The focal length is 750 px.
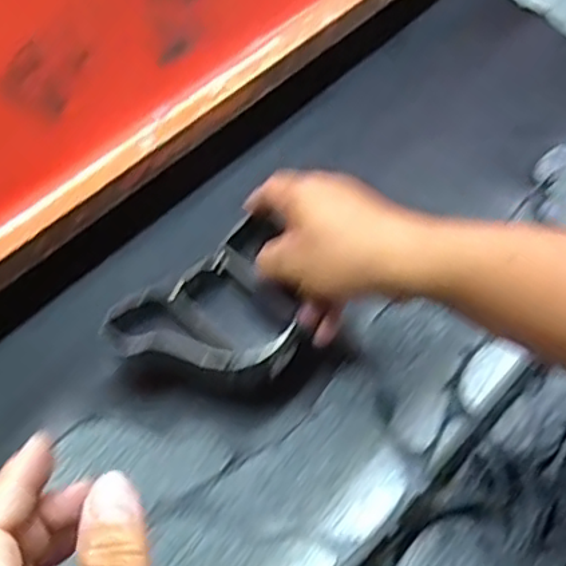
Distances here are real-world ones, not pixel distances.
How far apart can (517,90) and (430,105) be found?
0.249 ft

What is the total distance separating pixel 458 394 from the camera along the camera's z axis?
18.66 inches

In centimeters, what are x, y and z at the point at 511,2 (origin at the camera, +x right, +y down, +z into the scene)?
(22.7, -27.9, 75.6)

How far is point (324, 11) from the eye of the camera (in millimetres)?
644

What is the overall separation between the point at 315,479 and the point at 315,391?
61mm

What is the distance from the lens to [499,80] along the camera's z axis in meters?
0.686

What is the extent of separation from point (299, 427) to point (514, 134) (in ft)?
1.126

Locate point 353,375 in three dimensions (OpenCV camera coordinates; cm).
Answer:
(4.7, 6.1, 49.1)

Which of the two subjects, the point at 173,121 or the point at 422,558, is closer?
the point at 422,558

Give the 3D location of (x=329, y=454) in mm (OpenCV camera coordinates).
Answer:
(29, 106, 457)

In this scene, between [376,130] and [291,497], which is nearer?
[291,497]

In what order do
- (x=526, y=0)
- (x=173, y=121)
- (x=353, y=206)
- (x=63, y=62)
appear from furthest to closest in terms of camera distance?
(x=526, y=0)
(x=173, y=121)
(x=63, y=62)
(x=353, y=206)

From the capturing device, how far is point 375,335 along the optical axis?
1.662ft

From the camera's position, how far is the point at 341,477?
44.6 cm

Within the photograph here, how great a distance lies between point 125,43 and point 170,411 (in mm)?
242

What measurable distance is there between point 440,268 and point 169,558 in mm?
220

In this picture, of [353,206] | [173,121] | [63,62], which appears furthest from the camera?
[173,121]

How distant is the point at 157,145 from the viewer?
550 millimetres

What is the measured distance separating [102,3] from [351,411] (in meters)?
0.298

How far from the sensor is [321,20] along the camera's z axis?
632 mm

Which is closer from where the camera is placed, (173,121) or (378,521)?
(378,521)

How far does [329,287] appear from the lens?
1.381ft

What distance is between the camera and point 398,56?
2.425ft
